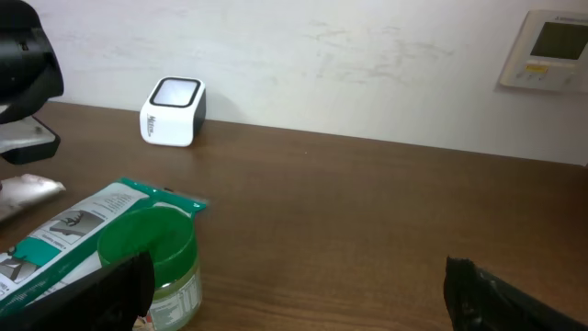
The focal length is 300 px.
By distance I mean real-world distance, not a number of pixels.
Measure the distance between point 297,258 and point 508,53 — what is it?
52.3cm

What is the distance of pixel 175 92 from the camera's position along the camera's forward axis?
0.53m

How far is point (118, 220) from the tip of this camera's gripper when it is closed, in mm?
188

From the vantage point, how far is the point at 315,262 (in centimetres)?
32.1

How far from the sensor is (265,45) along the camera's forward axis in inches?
21.88

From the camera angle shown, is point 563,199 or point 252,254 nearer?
point 252,254

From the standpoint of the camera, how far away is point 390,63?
55.1 cm

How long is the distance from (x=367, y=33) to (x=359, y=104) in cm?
13.1

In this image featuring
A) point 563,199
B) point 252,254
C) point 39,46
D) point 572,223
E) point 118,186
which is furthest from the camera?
point 563,199

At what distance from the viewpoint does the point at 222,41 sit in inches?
22.03

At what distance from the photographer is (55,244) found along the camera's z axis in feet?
0.93

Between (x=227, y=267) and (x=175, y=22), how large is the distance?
46.9 cm

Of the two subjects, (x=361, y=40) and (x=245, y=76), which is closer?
(x=361, y=40)

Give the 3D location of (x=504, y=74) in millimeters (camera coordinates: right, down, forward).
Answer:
(389, -163, 538)

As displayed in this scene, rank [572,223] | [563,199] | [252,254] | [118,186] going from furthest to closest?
[563,199]
[572,223]
[118,186]
[252,254]

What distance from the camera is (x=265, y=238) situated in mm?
345

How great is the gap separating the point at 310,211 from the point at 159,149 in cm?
28.8

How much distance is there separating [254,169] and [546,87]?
549 millimetres

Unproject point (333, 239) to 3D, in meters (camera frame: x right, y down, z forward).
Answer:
(0.049, 0.089, 0.354)

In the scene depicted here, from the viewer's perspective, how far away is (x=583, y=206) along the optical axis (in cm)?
47.6

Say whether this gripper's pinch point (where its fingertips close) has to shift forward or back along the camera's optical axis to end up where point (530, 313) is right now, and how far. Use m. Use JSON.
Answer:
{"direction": "back", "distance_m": 0.032}

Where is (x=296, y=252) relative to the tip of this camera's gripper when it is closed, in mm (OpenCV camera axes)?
(6, 63, 236)

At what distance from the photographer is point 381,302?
28.5 centimetres

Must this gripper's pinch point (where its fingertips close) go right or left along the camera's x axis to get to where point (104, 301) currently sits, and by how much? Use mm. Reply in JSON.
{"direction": "left", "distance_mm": 48}

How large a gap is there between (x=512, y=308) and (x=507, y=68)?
0.61 m

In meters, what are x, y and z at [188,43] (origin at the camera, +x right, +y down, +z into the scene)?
(-0.196, -0.231, 0.567)
